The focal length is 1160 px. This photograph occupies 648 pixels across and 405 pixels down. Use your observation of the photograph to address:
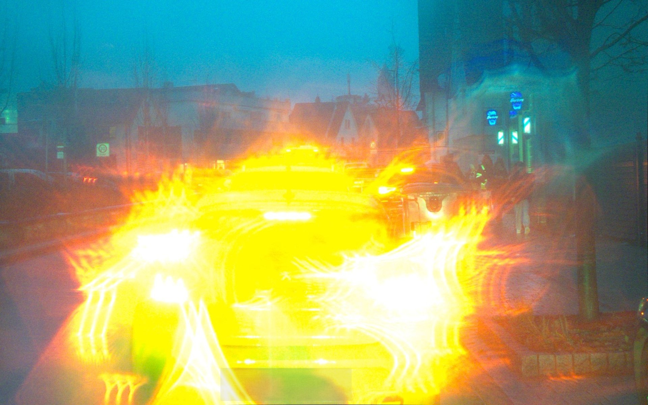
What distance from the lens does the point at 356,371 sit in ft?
19.3

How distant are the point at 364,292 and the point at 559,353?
327cm

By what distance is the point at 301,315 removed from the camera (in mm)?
5917

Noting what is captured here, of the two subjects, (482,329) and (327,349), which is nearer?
(327,349)

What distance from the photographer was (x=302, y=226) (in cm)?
643

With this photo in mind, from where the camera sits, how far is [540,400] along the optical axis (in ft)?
26.1

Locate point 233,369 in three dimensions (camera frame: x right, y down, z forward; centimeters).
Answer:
(-45, 86, 588)

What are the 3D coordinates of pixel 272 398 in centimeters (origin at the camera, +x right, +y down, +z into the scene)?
(-25, 100, 582)

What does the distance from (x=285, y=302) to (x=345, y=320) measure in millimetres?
318

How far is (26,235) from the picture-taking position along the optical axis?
22303 mm

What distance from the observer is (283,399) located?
230 inches

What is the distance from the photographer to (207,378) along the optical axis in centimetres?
588

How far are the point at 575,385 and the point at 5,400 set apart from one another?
4.00m

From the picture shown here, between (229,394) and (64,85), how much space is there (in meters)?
26.4

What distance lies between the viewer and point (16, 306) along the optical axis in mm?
13154

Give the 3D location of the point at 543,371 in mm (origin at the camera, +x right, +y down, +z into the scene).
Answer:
(1622, 1260, 8461)

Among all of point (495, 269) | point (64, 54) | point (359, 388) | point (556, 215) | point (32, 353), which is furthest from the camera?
point (64, 54)

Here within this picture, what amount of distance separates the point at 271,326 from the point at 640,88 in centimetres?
1945

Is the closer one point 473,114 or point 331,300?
point 331,300

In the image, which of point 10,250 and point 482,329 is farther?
point 10,250

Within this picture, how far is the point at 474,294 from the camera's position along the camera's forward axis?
14498 mm

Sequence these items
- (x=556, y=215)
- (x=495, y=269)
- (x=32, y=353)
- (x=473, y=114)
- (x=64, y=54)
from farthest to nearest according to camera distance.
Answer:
(x=473, y=114)
(x=64, y=54)
(x=556, y=215)
(x=495, y=269)
(x=32, y=353)

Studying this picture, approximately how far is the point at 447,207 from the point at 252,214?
10.7 meters
